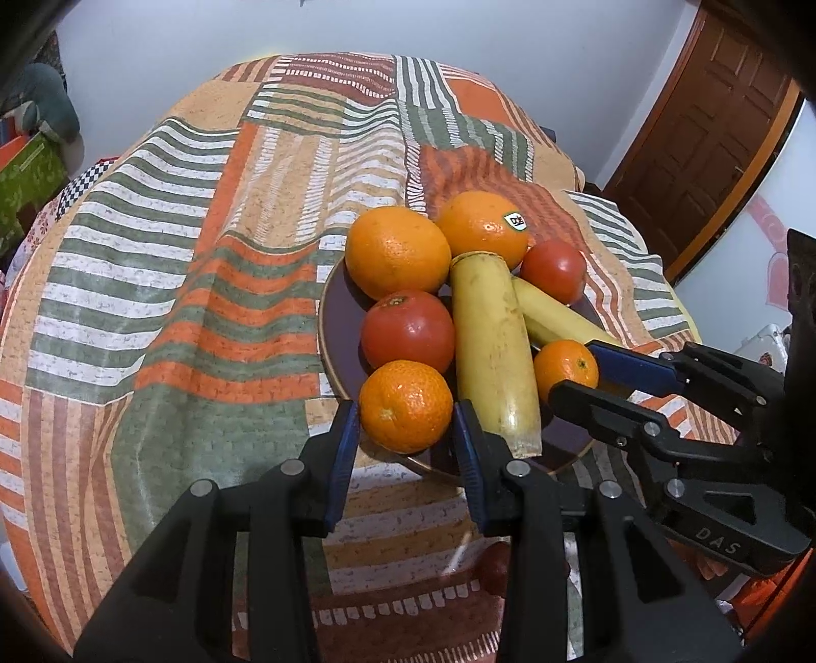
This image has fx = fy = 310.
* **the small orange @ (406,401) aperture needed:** 4 centimeters.
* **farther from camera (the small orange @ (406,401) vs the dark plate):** The dark plate.
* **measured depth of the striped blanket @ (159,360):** 12 centimeters.
